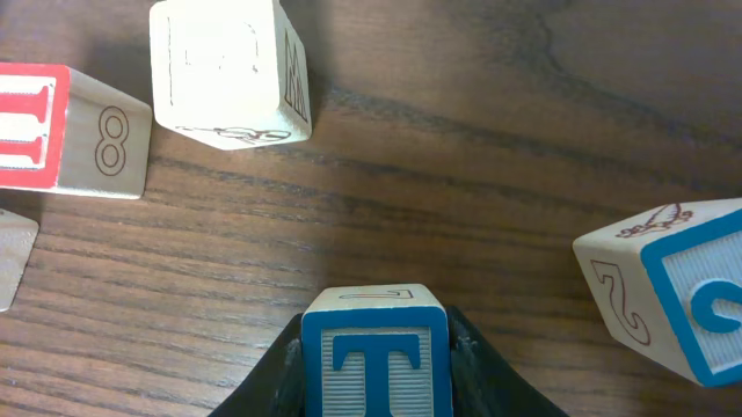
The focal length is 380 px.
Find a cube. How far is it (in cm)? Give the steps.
Location: (375, 326)
Endpoints: (303, 350), (449, 350)
Apparent size = 449 - 303 = 146 px
Real size: about 3.0 cm
Depth = focal length * real size / apparent size = 380 * 3.0 / 146 = 7.8 cm
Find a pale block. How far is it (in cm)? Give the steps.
Location: (75, 126)
Endpoints: (68, 194), (77, 71)
Apparent size = sqrt((77 - 68)^2 + (194 - 71)^2) = 123 px
Real size: about 3.0 cm
Depth = focal length * real size / apparent size = 380 * 3.0 / 123 = 9.3 cm
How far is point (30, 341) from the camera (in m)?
0.118
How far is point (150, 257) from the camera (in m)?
0.116
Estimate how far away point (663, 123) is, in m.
0.104
